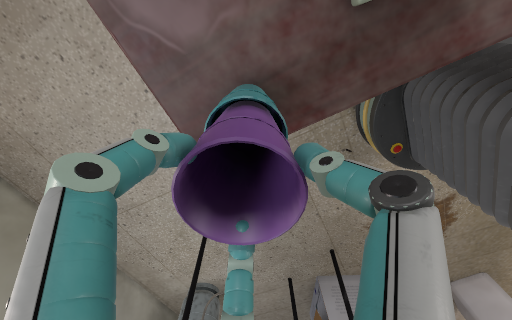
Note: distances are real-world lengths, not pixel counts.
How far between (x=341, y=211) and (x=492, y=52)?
101.7 centimetres

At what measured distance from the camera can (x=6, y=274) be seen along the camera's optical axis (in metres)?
1.11

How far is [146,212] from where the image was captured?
138.2 centimetres

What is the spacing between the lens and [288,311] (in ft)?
6.53

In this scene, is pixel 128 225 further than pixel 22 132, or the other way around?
pixel 128 225

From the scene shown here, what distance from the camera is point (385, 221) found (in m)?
0.06

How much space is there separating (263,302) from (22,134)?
204.3cm

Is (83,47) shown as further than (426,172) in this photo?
No

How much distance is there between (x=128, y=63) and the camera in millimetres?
957

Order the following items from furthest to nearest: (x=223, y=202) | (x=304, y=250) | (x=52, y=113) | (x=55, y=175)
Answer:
1. (x=304, y=250)
2. (x=52, y=113)
3. (x=223, y=202)
4. (x=55, y=175)

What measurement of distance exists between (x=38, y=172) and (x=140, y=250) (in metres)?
0.78

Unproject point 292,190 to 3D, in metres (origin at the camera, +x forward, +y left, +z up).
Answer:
(0.140, -0.024, -0.020)

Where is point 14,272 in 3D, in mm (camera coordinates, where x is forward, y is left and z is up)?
(1139, 1271, -592)

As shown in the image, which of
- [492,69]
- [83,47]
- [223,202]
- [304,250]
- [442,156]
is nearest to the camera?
[223,202]

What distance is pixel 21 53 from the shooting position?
3.059 ft

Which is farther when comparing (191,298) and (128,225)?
(128,225)

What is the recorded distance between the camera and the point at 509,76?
0.52 metres

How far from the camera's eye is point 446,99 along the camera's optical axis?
600 millimetres

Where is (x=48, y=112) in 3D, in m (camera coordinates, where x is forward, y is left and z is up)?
(1.059, 1.016, 0.233)

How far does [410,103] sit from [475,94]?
0.750ft

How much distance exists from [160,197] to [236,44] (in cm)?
126.1

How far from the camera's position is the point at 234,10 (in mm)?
240

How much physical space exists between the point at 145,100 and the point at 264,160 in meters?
1.03
